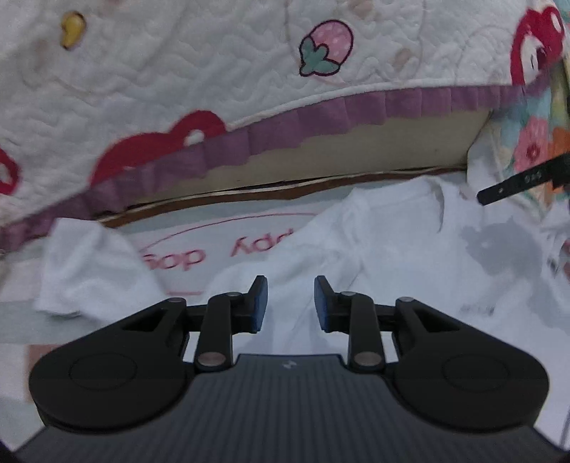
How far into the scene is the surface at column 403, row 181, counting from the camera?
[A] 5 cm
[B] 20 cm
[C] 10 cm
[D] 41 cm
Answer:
D
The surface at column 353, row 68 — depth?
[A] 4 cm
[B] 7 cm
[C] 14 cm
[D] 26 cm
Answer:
D
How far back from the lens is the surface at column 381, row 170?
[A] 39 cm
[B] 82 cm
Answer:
A
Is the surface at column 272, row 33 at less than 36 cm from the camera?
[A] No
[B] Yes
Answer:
B
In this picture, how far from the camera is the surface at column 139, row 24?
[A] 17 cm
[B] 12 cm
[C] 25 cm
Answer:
A
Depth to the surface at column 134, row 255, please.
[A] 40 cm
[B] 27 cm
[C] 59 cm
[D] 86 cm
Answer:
B
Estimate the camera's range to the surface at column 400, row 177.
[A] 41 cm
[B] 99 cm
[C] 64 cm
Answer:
A
